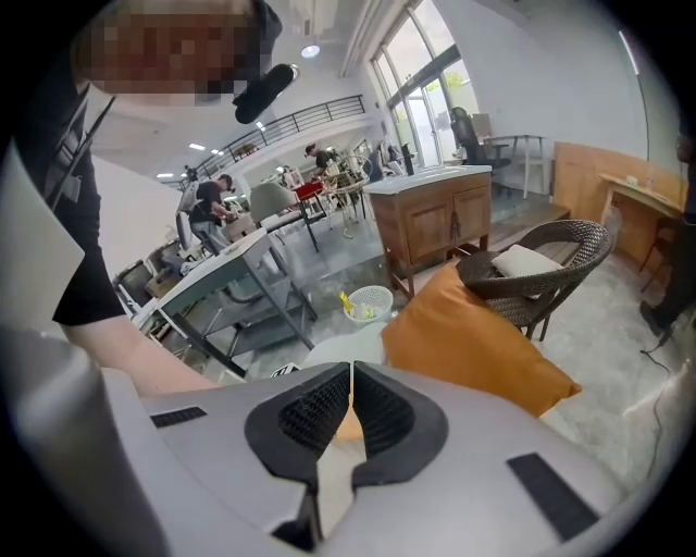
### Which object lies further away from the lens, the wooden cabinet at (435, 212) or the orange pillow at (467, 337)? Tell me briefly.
the wooden cabinet

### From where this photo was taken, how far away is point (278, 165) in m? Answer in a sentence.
It's 4.716m away.

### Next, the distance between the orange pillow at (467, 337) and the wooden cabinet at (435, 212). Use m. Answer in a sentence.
It's about 0.582m.

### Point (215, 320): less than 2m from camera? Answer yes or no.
yes

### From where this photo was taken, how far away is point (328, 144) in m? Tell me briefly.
Estimated at 4.638m.

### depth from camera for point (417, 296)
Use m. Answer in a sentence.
Point (417, 296) sits about 0.566m away.

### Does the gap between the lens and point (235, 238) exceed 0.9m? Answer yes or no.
yes

